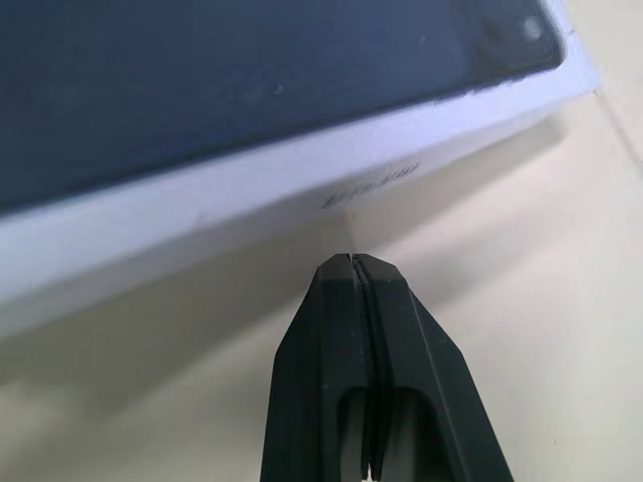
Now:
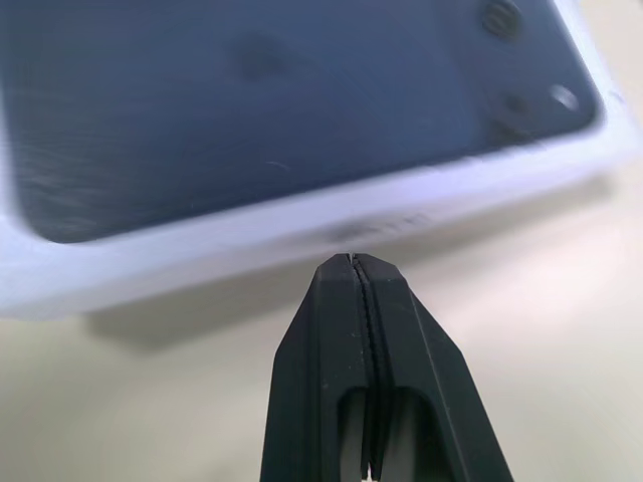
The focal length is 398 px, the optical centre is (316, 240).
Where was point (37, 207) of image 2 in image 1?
out of view
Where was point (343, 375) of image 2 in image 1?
on the gripper
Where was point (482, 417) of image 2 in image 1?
on the gripper
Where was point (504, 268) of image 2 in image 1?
hidden
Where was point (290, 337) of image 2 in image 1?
on the gripper
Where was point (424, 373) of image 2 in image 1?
on the gripper
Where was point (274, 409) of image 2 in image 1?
on the gripper
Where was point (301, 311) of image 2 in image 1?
on the gripper
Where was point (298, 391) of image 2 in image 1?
on the gripper
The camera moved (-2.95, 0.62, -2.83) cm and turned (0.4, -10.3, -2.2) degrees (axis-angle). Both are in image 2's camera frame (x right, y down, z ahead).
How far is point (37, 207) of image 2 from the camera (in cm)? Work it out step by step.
Match in image 1: out of view, so can't triangulate
Depth ~ 8.2 cm
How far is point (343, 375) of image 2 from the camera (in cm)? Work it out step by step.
Match in image 1: it moves with the camera, so can't triangulate
Depth ~ 5.9 cm
